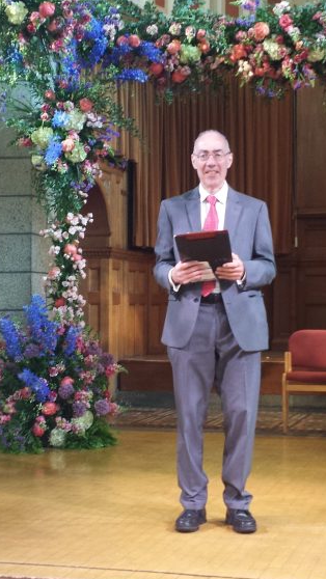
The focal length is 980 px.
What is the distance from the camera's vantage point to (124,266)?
945 cm

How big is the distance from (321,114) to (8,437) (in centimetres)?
553

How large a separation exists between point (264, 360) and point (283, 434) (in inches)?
72.3

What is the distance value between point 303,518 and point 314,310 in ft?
20.4

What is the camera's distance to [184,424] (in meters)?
3.95

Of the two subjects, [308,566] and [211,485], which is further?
[211,485]

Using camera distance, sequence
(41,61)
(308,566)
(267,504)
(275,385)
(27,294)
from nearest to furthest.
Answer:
1. (308,566)
2. (267,504)
3. (41,61)
4. (27,294)
5. (275,385)

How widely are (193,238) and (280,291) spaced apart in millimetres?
6807

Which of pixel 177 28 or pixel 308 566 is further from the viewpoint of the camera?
pixel 177 28

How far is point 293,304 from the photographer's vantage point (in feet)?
34.1

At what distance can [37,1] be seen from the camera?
17.7 ft

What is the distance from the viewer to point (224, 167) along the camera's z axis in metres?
4.00

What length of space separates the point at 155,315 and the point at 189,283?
628cm

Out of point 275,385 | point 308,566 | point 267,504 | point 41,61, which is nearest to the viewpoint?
point 308,566

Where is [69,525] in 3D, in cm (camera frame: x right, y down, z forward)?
(-40, 100, 418)

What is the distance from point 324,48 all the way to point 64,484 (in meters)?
3.04

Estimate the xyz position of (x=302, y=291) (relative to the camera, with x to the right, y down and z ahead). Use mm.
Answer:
(1487, 16, 10439)

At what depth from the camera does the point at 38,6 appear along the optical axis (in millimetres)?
5399

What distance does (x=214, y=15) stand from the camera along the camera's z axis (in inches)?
250

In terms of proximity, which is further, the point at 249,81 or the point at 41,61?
the point at 249,81

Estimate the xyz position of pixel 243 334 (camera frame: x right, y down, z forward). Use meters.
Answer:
(0.32, 0.18, 3.88)

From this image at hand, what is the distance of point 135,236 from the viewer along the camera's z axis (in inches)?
373

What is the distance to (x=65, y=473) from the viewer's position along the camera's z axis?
5.51m
